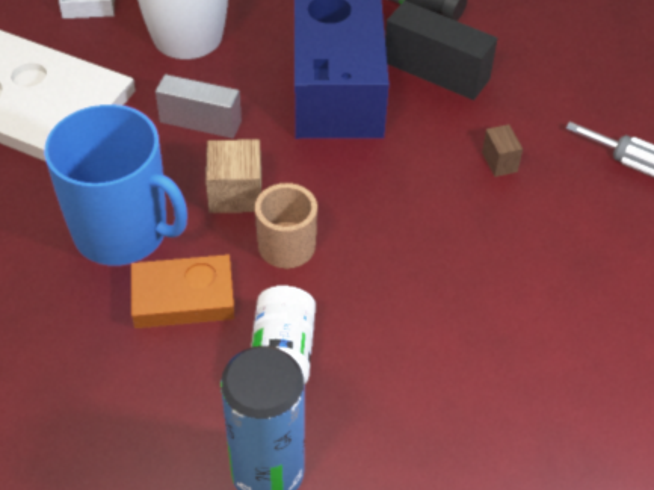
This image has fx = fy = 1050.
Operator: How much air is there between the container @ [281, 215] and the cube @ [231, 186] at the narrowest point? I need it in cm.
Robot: ~1.8 centimetres
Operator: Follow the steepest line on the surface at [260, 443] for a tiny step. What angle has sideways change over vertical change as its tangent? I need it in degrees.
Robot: ~0°
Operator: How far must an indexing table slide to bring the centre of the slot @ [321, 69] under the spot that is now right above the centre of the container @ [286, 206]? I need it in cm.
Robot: ~14.9 centimetres
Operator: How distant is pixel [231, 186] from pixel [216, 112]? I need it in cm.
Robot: ~9.6 centimetres
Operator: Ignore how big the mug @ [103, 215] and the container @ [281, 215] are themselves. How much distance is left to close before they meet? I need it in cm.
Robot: ~5.6 centimetres
